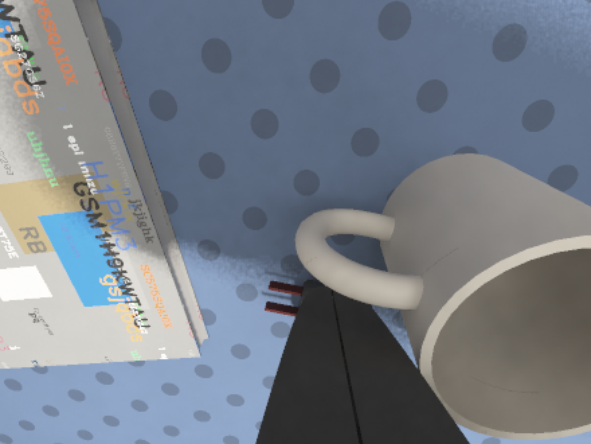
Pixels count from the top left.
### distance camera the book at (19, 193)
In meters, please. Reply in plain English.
That's 0.153 m.

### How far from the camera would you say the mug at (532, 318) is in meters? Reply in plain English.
Roughly 0.129 m.

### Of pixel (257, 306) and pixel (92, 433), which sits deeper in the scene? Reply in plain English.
Pixel (92, 433), I'd say.

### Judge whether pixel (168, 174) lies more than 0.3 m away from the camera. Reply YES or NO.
NO

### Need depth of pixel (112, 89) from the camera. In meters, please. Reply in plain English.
0.143 m or so.

